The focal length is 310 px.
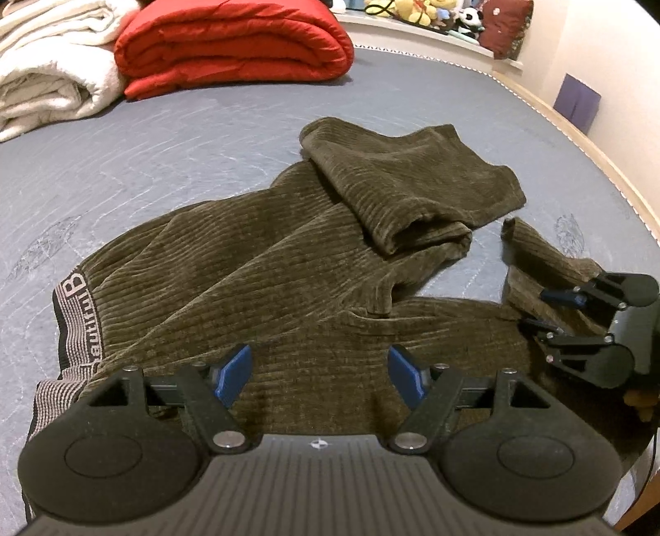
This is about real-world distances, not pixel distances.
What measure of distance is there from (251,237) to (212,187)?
0.419ft

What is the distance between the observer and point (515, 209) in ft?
1.34

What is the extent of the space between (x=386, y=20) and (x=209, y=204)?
4.241 ft

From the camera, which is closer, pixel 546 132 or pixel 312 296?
pixel 312 296

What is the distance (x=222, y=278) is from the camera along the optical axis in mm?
255

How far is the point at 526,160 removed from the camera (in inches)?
21.56

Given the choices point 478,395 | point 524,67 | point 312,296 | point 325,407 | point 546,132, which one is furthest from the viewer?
point 524,67

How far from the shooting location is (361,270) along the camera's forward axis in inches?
10.66

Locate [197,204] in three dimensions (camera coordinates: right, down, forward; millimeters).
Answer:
(-141, -68, 301)

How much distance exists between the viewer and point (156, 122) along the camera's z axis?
1.563 feet

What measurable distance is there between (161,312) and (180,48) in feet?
2.05

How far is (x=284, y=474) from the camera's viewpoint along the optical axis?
5.0 centimetres

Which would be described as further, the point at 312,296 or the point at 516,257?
the point at 516,257

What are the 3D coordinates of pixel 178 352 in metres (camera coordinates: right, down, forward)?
(-0.110, 0.061, 0.196)

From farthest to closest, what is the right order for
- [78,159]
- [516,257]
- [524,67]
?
[524,67] → [78,159] → [516,257]

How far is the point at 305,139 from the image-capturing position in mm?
389

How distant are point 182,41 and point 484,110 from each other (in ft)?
2.66

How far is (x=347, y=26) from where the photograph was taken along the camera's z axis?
93.6 cm

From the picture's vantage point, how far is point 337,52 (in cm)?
57.4

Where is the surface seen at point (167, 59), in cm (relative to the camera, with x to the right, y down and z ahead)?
(-36.9, -48.4, 50.9)

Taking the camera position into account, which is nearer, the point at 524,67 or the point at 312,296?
the point at 312,296

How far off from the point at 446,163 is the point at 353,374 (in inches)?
14.91

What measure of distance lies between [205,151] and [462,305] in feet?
1.32
